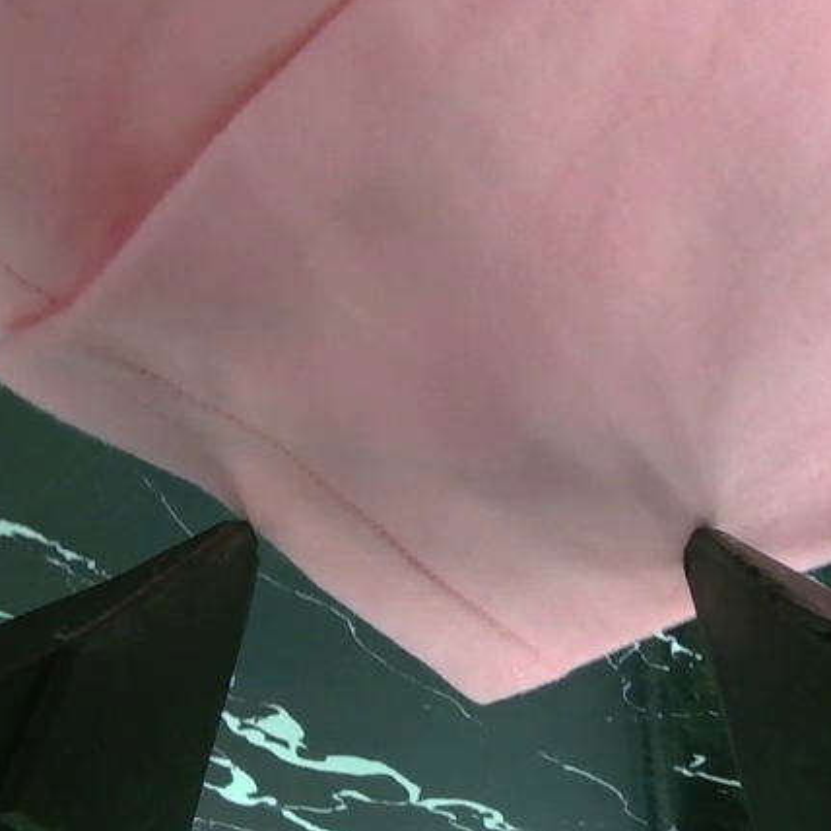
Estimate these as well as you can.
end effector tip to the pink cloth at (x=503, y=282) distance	6 centimetres.
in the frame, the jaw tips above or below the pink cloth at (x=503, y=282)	Below.
